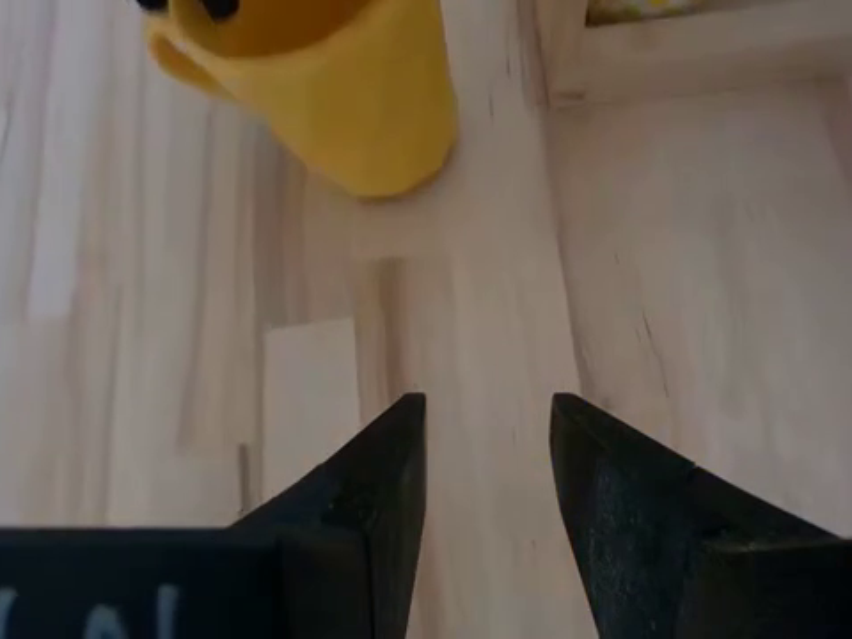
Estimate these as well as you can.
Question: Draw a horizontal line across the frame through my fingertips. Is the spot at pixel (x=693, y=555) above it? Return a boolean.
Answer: False

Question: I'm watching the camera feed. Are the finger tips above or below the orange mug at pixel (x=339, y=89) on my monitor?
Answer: Below

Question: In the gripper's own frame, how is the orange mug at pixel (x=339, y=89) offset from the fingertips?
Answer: 45 millimeters left / 64 millimeters up / 104 millimeters forward

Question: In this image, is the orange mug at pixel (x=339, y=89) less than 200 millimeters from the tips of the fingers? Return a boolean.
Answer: True

